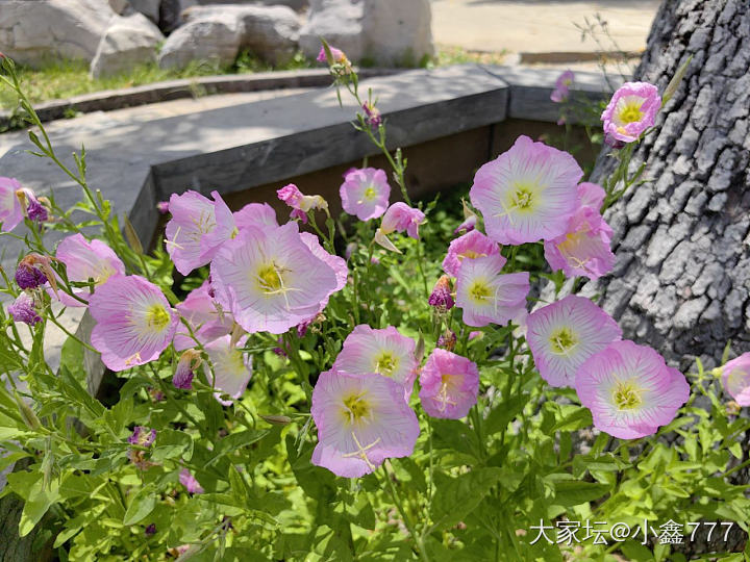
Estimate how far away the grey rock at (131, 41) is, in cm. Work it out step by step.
Endpoints: (97, 44), (162, 44)
True size ≈ 16.8 cm
Size in the image = 162 - 97 = 65 px
Focal length ≈ 640 px
Depth = focal length · true size / size in the image = 640 · 16.8 / 65 = 165.4 cm
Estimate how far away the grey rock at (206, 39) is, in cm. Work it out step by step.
Endpoints: (162, 45), (243, 38)
True size ≈ 21.3 cm
Size in the image = √((243 - 162)² + (45 - 38)²) = 81 px
Depth = focal length · true size / size in the image = 640 · 21.3 / 81 = 168.3 cm
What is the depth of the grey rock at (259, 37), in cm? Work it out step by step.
Endpoints: (194, 6), (291, 59)
True size ≈ 30.5 cm
Size in the image = √((291 - 194)² + (59 - 6)²) = 111 px
Depth = focal length · true size / size in the image = 640 · 30.5 / 111 = 175.9 cm
